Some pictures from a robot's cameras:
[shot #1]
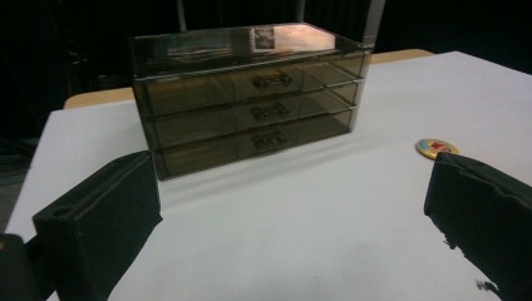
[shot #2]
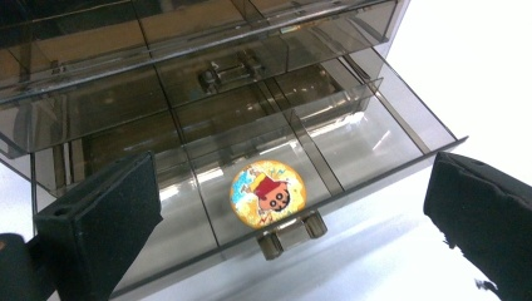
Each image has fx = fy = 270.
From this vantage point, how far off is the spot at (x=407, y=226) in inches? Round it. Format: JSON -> {"value_in": 7}
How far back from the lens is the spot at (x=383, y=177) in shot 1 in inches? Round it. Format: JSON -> {"value_in": 11}
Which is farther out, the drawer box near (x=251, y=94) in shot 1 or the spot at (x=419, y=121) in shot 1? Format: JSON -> {"value": "spot at (x=419, y=121) in shot 1"}
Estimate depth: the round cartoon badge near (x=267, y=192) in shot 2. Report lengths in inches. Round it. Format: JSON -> {"value_in": 6}
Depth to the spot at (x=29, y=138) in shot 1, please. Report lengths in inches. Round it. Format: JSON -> {"value_in": 50}
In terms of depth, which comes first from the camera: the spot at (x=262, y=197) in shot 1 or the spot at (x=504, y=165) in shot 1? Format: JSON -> {"value": "spot at (x=262, y=197) in shot 1"}
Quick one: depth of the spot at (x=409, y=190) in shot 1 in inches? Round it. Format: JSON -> {"value_in": 10}
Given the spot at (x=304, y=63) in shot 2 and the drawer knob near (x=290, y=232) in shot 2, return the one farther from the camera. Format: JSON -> {"value": "spot at (x=304, y=63) in shot 2"}
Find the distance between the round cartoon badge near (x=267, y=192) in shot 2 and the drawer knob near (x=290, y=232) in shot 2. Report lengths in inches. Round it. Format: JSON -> {"value_in": 1}
